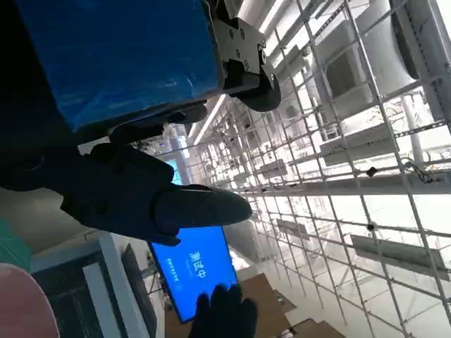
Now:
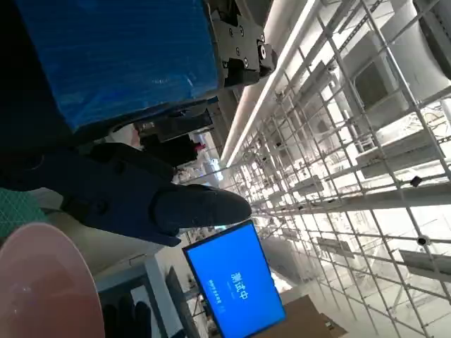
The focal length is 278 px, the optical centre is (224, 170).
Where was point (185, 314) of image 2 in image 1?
[141, 292]
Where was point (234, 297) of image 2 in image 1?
[192, 275]
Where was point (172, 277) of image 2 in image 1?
[128, 254]
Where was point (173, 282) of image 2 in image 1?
[130, 260]
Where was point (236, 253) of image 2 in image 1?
[196, 232]
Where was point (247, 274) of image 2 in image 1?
[207, 254]
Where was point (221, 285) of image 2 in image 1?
[180, 264]
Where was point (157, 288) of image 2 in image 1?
[112, 265]
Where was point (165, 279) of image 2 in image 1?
[120, 256]
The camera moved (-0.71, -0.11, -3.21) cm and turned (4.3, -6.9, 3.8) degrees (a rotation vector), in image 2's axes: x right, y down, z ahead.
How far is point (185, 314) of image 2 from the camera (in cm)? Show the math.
Same point in image 1: (141, 292)
Lens distortion: small
With the camera's turn undone = (141, 292) rotated by (-4.3, 6.9, -3.8) degrees = (183, 318)
Disparity in y = 318 − 314 = 4 px, too small to triangulate
Depth ≈ 117.1 cm
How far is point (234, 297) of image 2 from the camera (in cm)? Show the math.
Same point in image 1: (192, 275)
Lens distortion: small
With the camera's turn undone = (192, 275) rotated by (-4.3, 6.9, -3.8) degrees = (233, 300)
Disparity in y = 300 − 297 = 3 px, too small to triangulate
Depth ≈ 122.8 cm
